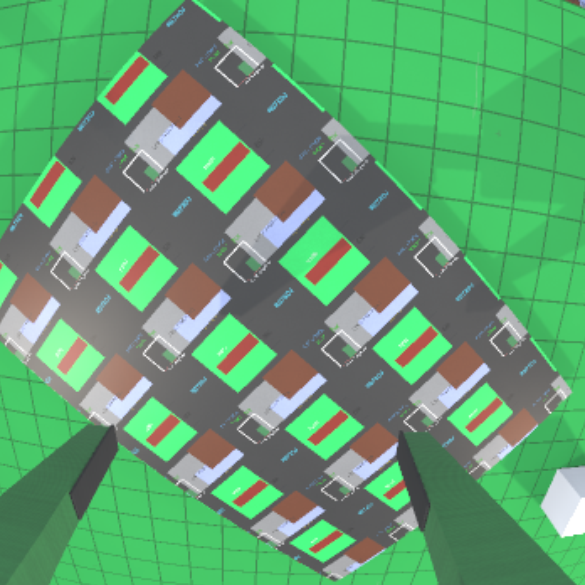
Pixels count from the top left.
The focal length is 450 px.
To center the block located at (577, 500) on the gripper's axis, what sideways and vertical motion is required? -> 0.162 m right, then 0.080 m down
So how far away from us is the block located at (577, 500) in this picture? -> approx. 0.188 m
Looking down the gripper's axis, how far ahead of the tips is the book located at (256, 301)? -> approx. 0.053 m
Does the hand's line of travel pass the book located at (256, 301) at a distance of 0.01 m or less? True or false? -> false
